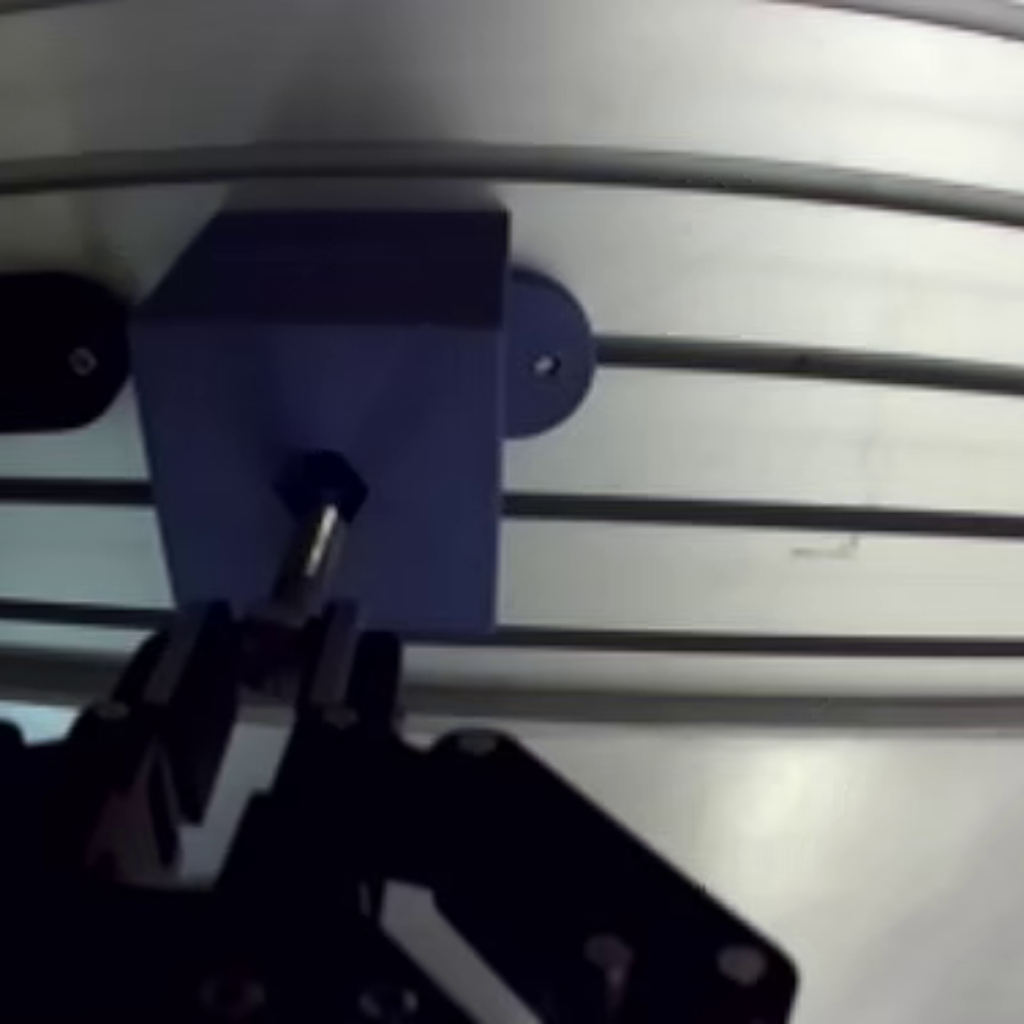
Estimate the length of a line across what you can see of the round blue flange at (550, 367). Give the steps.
Actual size ≈ 3.8 cm
Endpoints: (550, 279), (550, 426)
Apparent size = 426 - 279 = 147 px
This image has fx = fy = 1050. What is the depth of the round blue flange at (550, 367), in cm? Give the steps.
Depth = focal length × actual size / apparent size = 1050 × 3.8 / 147 = 27.1 cm
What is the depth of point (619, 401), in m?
0.278
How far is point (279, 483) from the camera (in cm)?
21.5
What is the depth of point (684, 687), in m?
0.339
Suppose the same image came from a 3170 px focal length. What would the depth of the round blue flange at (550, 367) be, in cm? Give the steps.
Depth = focal length × actual size / apparent size = 3170 × 3.8 / 147 = 81.9 cm
